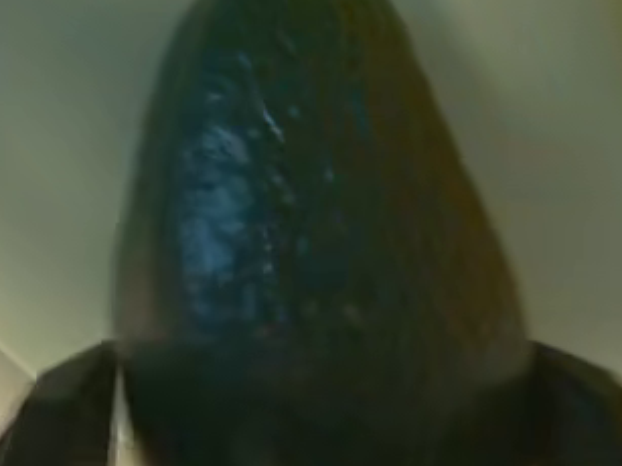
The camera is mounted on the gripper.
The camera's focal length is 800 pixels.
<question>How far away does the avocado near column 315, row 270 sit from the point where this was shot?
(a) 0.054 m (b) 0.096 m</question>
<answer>(b)</answer>
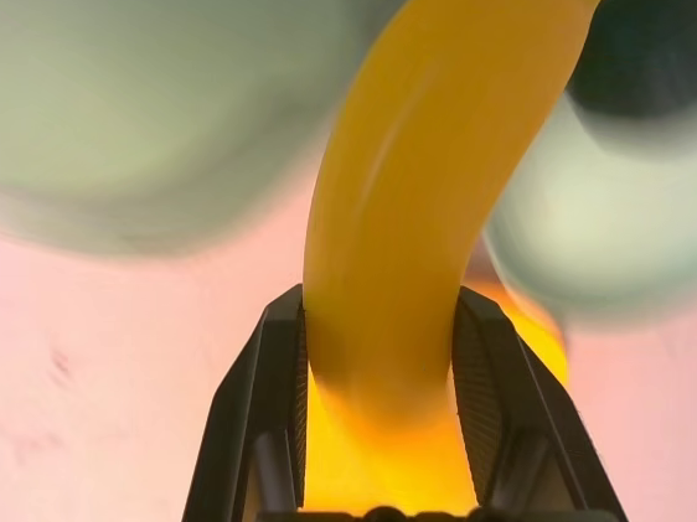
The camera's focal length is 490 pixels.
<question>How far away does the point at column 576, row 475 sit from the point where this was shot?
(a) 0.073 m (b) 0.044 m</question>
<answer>(a)</answer>
